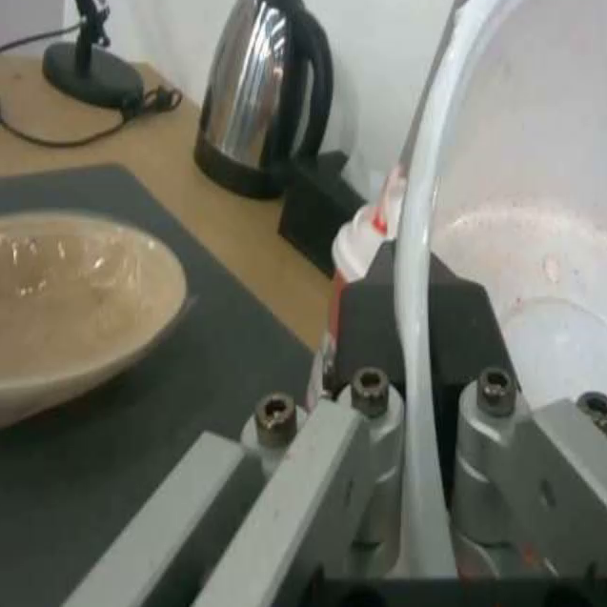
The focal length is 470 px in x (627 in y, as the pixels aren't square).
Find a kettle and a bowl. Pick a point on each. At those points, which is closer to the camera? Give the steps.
Kettle: pixel (270, 40), depth: about 66.0 cm
Bowl: pixel (31, 307), depth: about 37.6 cm
Depths: 37.6 < 66.0
Closer to the camera: bowl
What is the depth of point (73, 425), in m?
0.364
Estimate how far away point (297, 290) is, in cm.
62.8
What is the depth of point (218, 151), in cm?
71.8
